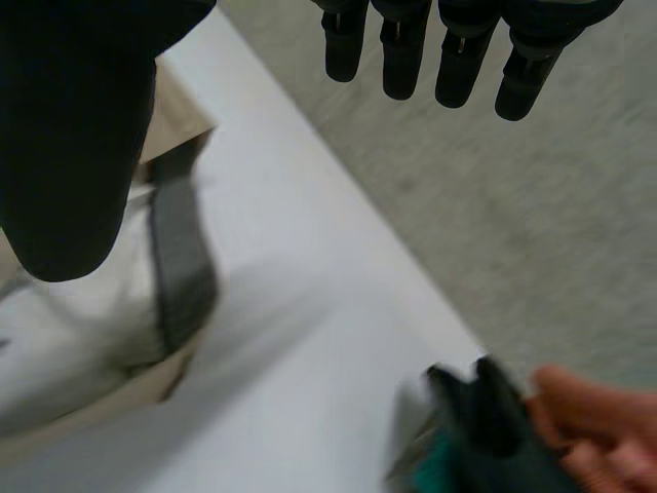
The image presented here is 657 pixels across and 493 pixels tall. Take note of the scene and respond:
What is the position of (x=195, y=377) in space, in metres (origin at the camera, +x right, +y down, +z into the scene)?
(-0.092, 0.096, 0.287)

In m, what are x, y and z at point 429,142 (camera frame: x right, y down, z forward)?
(0.174, -0.168, 0.672)

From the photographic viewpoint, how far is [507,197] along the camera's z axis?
63.5cm

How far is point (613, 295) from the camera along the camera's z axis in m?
0.597

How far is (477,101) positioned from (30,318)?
62.5cm

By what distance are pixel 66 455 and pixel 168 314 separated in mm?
110

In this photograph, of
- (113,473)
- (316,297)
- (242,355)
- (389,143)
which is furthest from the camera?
(389,143)

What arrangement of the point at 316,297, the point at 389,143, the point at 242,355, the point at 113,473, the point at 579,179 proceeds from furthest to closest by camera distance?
1. the point at 389,143
2. the point at 579,179
3. the point at 316,297
4. the point at 242,355
5. the point at 113,473

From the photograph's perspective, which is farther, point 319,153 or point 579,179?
point 319,153

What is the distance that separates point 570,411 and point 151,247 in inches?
14.12

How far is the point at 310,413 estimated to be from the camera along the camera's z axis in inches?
13.39

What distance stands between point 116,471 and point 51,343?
0.083 meters

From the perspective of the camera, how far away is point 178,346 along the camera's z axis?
293 mm

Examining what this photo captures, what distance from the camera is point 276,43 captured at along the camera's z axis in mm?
759

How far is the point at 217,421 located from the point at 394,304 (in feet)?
1.098

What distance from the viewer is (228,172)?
46.8cm

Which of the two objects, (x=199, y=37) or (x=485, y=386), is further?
(x=199, y=37)

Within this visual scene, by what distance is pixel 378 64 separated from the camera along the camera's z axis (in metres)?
0.682

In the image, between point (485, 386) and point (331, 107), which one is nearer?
point (485, 386)

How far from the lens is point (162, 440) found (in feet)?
0.814

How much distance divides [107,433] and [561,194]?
0.632m

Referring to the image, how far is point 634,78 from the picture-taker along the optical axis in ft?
1.750

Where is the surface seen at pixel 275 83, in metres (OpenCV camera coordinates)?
(-0.093, -0.301, 0.762)
